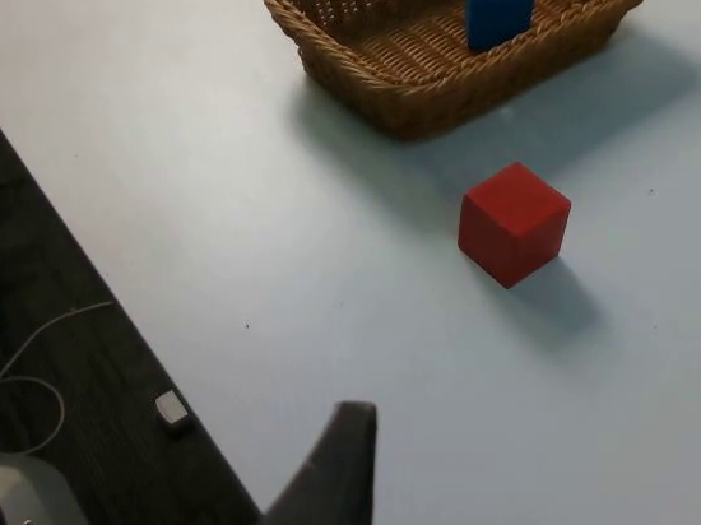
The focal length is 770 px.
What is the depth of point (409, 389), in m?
0.445
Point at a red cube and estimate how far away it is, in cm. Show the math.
Location: (514, 218)
Endpoints: (478, 264), (545, 183)
Size in pixels = √((545 - 478)² + (264 - 183)²) = 105 px
Actual size ≈ 6.7 cm
Depth = focal length · actual size / size in pixels = 770 · 6.7 / 105 = 49.1 cm
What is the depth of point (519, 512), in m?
0.397
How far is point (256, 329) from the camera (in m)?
0.472
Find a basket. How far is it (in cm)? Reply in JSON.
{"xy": [372, 14], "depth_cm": 68.5}
